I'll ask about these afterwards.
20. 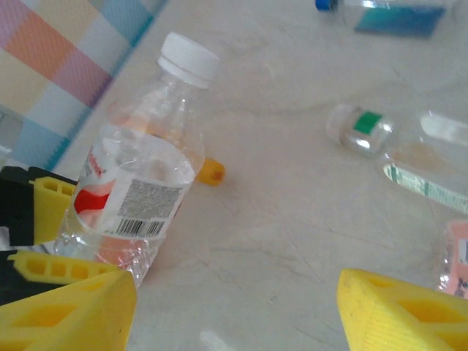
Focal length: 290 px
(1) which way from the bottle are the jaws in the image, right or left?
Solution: Right
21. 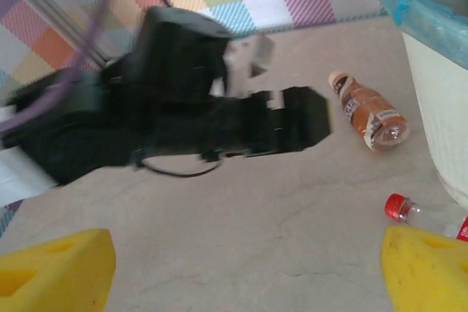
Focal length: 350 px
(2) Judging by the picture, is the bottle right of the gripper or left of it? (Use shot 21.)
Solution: Right
